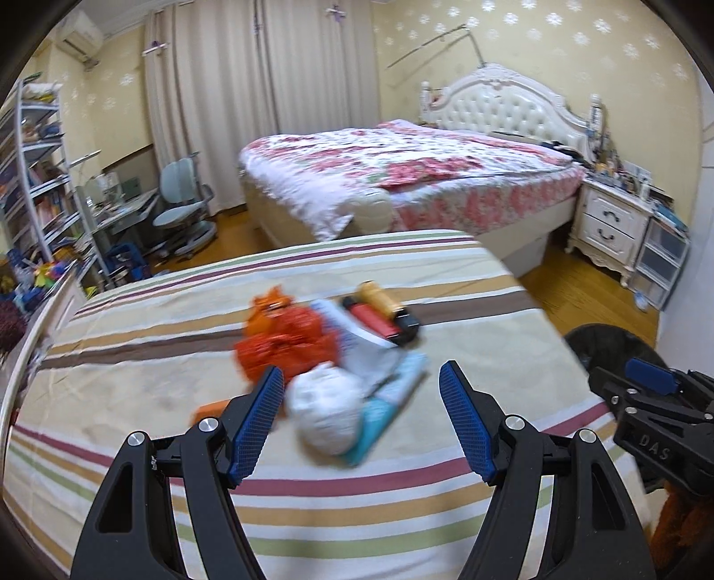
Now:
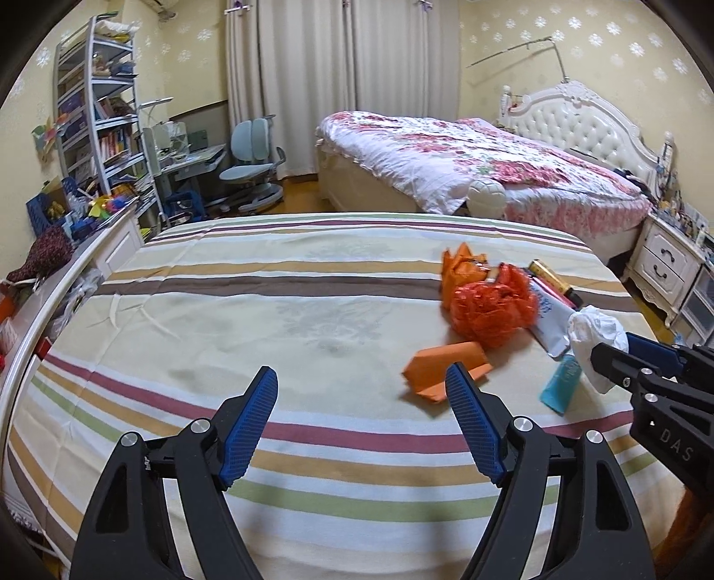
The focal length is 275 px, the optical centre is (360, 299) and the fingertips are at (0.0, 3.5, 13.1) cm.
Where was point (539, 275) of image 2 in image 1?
[363, 301]
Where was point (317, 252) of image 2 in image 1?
[177, 312]
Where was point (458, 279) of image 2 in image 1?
[249, 330]
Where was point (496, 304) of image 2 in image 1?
[264, 358]
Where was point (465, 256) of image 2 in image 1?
[268, 302]
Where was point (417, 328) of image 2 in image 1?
[225, 381]
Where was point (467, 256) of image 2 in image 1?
[269, 302]
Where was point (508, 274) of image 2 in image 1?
[290, 320]
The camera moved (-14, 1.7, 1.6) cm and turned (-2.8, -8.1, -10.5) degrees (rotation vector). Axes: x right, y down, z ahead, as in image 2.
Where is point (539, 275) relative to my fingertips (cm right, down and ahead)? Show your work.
In image 1: (363, 301)
Lens distortion: too large to triangulate
Depth: about 23.5 cm
Right of the camera: about 18.1 cm
Down from the camera: about -2.5 cm
From the fingertips = (right, down, depth) - fingertips = (18.1, -2.5, 23.5) - (0.0, 3.5, 13.1) = (18.1, -6.0, 10.4) cm
Between the fingers? no
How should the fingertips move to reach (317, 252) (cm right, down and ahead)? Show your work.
In image 1: (177, 312)
Lens distortion: too large to triangulate
Depth: about 30.8 cm
Right of the camera: about -5.0 cm
Down from the camera: about -5.4 cm
From the fingertips = (right, down, depth) - fingertips = (-5.0, -5.4, 30.8) - (0.0, 3.5, 13.1) = (-5.0, -8.9, 17.7) cm
Between the fingers? no
